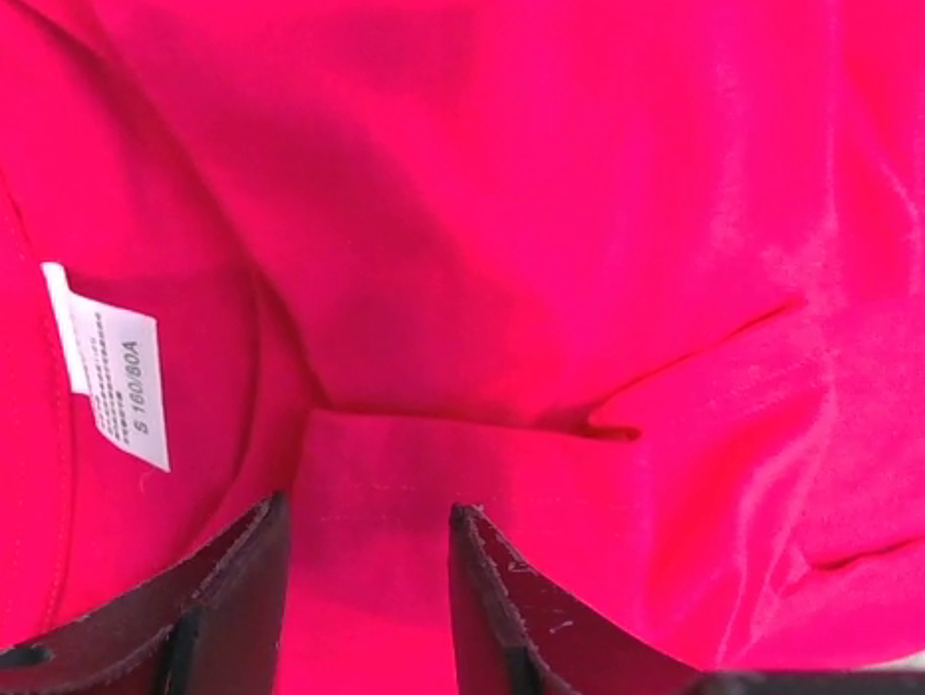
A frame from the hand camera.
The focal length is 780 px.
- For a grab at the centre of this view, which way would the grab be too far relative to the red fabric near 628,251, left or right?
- Left
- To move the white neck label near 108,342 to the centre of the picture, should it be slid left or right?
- Right
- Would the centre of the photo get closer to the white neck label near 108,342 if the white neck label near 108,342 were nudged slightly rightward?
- Yes
